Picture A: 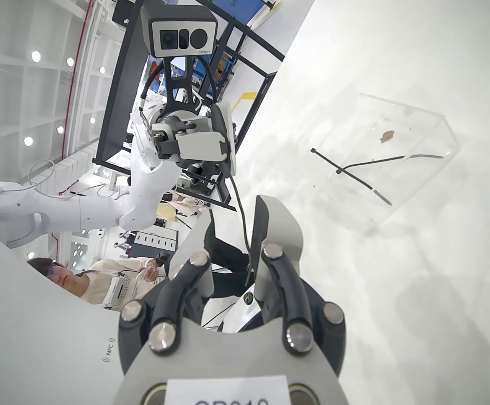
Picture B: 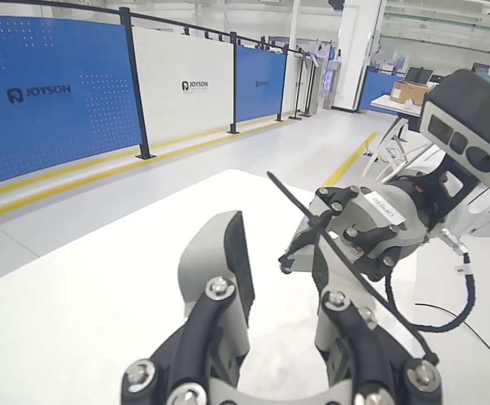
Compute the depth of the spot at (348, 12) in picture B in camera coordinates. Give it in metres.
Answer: 4.681
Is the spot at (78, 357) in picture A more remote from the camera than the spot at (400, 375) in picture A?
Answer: Yes
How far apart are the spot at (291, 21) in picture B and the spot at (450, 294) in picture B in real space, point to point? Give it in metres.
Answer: 5.620
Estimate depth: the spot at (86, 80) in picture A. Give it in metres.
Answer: 2.822
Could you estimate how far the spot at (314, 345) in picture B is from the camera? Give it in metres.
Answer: 0.320
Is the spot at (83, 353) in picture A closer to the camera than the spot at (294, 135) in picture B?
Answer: Yes
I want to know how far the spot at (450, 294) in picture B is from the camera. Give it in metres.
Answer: 1.270
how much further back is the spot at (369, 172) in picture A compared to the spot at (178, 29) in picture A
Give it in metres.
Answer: 0.027
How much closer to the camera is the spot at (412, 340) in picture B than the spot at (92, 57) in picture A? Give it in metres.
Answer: 2.472
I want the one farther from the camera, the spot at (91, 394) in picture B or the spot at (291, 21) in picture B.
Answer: spot at (291, 21) in picture B
